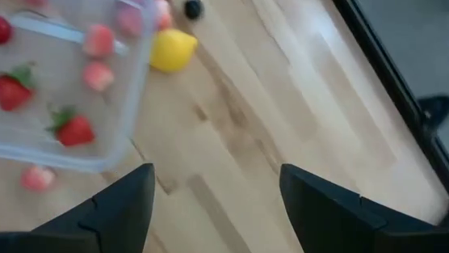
- Sighting down the gripper, is the lemon within 2.7 centimetres of that line? Return a boolean.
- false
- What is the forward (approach-axis) distance from the jaw tips to the lemon? Roughly is fine. Reply in plain English.
- Counting only the direction the gripper points, the lemon is ahead of the jaw tips by 19 centimetres.
